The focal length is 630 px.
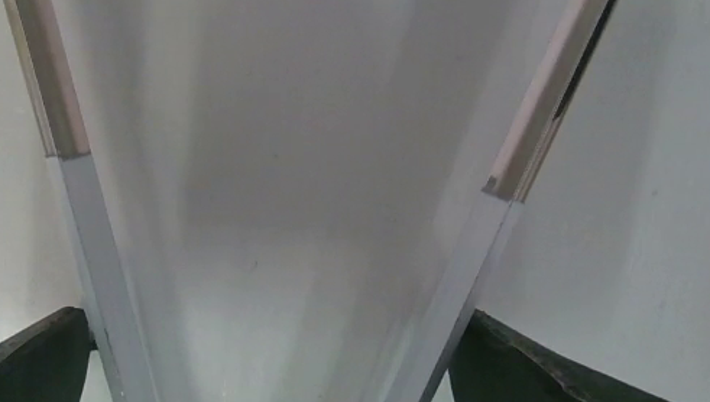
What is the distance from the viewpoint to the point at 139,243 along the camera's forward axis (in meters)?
0.144

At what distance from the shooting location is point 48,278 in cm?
14.2

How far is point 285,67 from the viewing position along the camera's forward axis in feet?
0.479

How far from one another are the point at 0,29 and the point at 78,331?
0.237ft

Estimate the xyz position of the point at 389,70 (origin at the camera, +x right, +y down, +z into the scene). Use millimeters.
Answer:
(7, -30, 149)

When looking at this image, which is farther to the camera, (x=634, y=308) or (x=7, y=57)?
(x=634, y=308)

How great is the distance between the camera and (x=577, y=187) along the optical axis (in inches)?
6.13

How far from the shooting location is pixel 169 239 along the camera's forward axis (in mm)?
145

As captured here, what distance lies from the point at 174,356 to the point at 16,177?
2.26 inches

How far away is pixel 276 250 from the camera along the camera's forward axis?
0.148 metres

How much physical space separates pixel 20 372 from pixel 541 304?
0.385 feet

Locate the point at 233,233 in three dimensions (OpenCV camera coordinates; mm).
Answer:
(-29, 8, 147)

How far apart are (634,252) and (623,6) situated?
5.7 cm

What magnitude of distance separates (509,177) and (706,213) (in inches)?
1.90

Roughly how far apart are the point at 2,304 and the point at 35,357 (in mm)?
46

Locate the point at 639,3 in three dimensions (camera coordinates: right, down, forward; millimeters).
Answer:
(64, -45, 155)

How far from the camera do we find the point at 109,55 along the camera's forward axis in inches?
5.54

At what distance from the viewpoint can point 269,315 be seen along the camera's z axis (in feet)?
0.489

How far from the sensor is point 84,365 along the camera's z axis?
0.439ft
